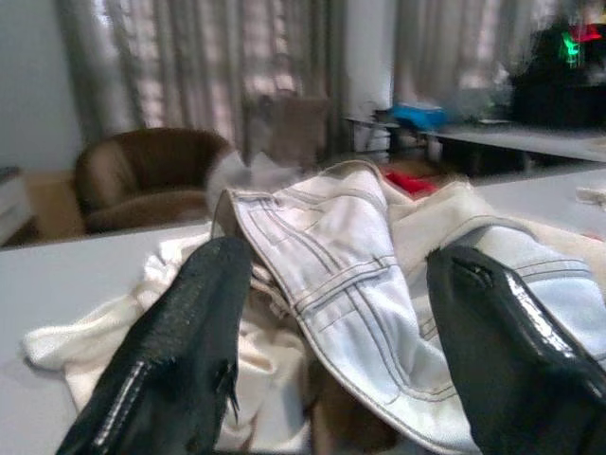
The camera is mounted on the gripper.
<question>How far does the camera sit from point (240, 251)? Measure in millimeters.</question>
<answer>around 91mm</answer>
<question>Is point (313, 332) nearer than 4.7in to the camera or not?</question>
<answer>no</answer>
